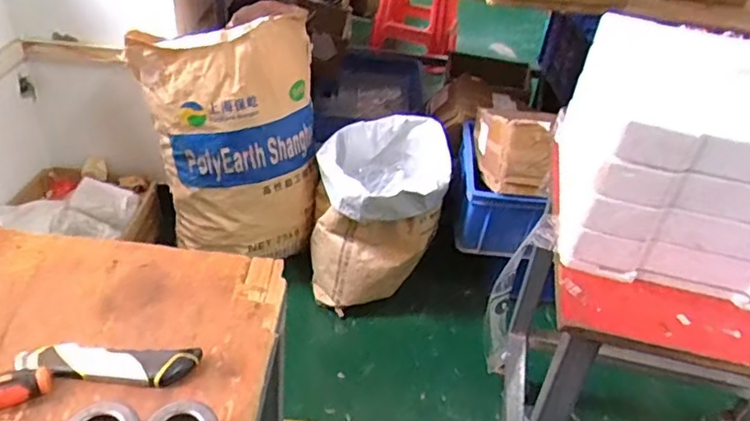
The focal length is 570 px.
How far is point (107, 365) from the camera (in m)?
0.54
